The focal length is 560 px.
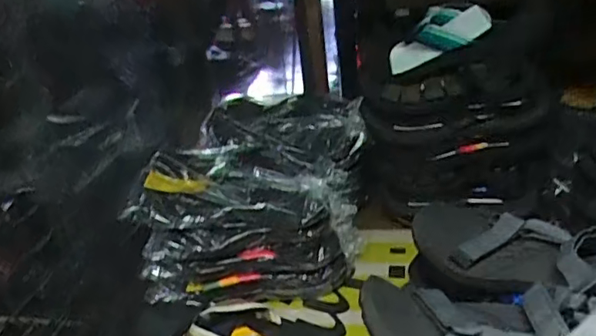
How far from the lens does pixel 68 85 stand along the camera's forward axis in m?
1.005

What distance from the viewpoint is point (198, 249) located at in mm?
784

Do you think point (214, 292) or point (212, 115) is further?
point (212, 115)

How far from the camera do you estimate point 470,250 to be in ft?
2.044

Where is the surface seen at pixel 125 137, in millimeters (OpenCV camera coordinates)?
(-317, -56, 1033)

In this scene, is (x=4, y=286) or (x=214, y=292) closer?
(x=214, y=292)

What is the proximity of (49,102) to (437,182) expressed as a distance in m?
0.701

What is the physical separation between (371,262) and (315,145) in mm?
226

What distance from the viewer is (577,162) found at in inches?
33.08

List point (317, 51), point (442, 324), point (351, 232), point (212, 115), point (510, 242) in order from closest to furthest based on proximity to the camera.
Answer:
point (442, 324) → point (510, 242) → point (351, 232) → point (212, 115) → point (317, 51)

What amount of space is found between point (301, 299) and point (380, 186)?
294 millimetres

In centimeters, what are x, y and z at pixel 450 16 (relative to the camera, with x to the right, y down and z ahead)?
(23.1, -23.0, 85.3)

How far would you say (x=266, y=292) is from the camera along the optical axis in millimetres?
822

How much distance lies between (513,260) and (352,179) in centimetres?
44.5

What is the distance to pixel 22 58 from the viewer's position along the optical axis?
98.1 centimetres

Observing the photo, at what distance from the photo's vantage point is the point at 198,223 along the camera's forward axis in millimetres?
778

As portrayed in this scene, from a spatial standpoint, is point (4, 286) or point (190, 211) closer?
point (190, 211)

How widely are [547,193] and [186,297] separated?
1.946 ft

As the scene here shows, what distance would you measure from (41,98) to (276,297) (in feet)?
1.842

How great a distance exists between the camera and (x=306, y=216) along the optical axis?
80.2 centimetres

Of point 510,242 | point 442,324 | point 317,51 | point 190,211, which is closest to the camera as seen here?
point 442,324

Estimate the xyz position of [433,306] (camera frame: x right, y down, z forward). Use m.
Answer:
(0.133, 0.136, 0.551)

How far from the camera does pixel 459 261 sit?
2.021 ft
